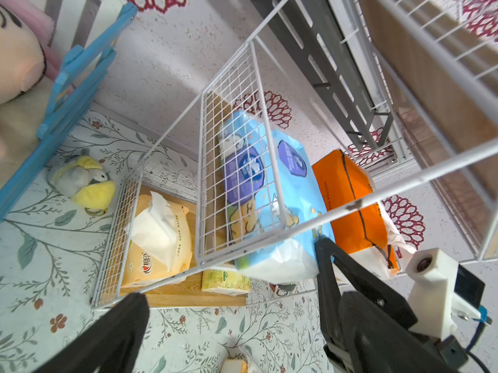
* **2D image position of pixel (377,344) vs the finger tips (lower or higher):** lower
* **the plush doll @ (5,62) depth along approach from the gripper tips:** 0.141 m
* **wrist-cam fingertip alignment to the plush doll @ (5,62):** 0.208 m to the left, 0.096 m up
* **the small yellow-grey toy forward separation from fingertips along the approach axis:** 0.193 m
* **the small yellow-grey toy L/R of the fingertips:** left
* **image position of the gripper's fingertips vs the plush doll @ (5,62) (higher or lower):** lower
